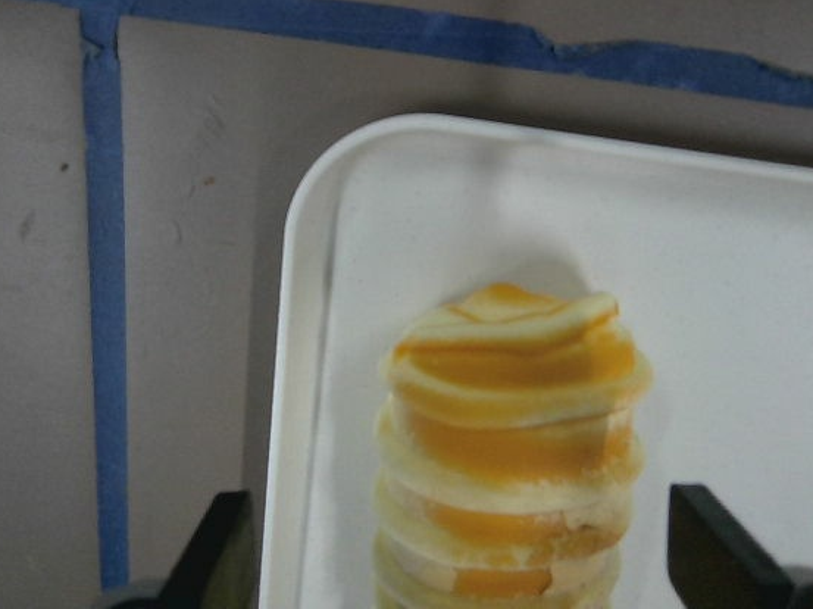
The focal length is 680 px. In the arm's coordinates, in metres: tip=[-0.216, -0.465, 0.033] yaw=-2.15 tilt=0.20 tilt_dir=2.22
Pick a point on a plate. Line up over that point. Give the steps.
Plate: at (734, 262)
Going straight down, the gripper lands at: (456, 502)
Error right in the picture ≈ 0.073 m
Error up in the picture ≈ 0.046 m
Picture right, in the arm's axes = (cos(yaw), sin(yaw)) = (cos(-2.15), sin(-2.15)) = (-0.547, -0.837)
Picture up, in the arm's axes = (-sin(yaw), cos(yaw)) = (0.837, -0.547)
Move = error right × picture right + error up × picture up = 0.073 × (-0.547, -0.837) + 0.046 × (0.837, -0.547) = (-0.001, -0.086) m
Goal = tip + move = (-0.216, -0.465) + (-0.001, -0.086) = (-0.217, -0.551) m
Distance to move = √((-0.001)² + (-0.086)²) = 0.086 m
Lined up to begin with (within 0.02 m)? 0.086 ≥ 0.02, so no
